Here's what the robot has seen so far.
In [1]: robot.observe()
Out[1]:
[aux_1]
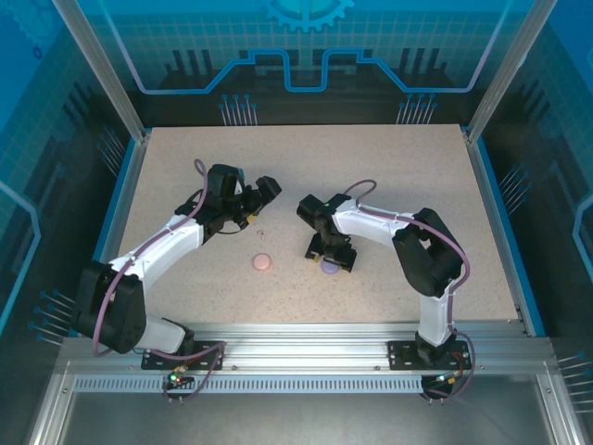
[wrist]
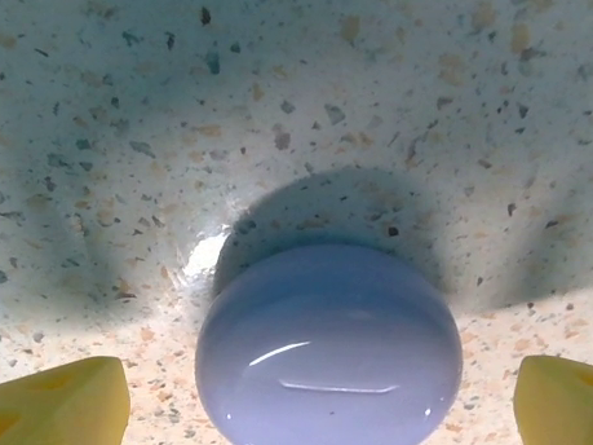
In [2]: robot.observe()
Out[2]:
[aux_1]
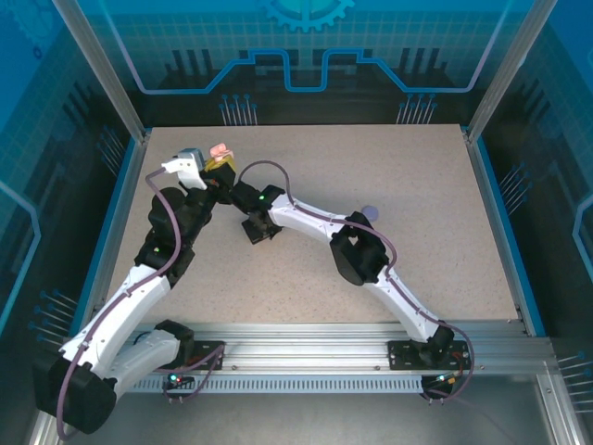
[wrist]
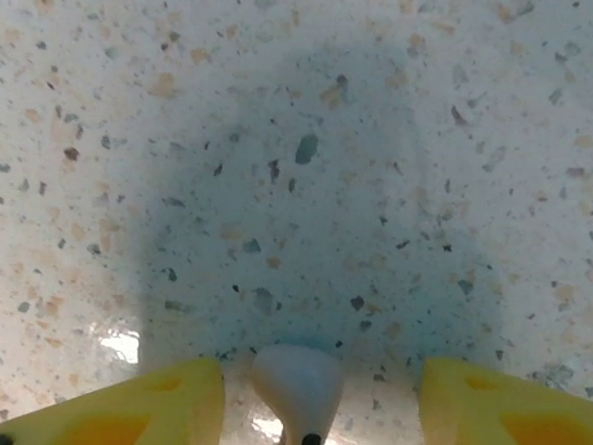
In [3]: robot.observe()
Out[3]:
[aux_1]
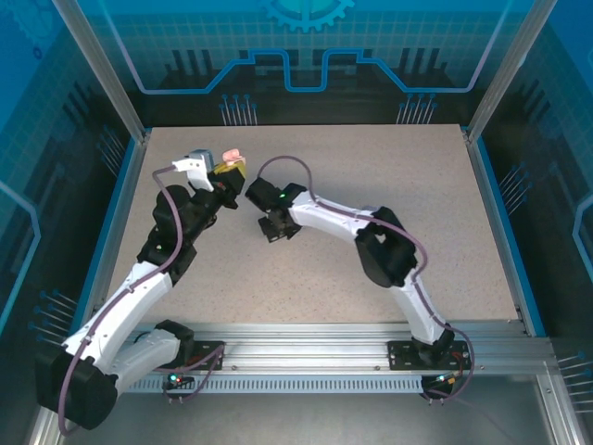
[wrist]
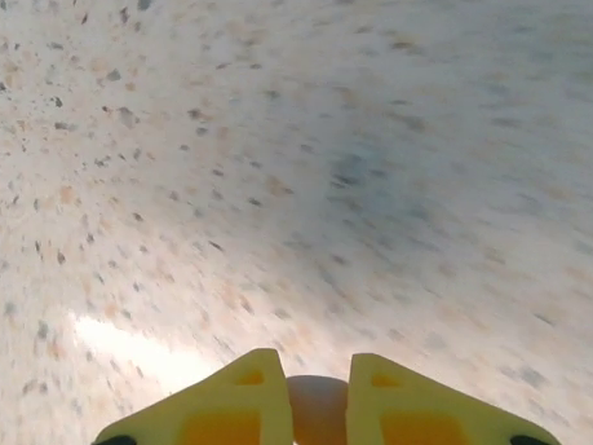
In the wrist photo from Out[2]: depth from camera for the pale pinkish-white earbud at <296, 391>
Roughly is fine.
About 88 millimeters.
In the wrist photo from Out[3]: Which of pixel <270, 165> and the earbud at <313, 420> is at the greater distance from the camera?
Pixel <270, 165>.
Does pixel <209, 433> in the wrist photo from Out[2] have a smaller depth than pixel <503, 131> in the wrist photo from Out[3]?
Yes.
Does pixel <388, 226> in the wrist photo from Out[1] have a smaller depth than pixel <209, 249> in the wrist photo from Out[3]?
Yes.
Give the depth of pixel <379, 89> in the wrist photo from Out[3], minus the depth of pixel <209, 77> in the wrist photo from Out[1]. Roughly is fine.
41 millimeters.
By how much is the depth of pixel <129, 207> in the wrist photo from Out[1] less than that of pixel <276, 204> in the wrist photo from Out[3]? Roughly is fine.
36 millimeters.
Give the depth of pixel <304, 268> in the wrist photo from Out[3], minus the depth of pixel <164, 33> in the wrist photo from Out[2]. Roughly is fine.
46 millimeters.
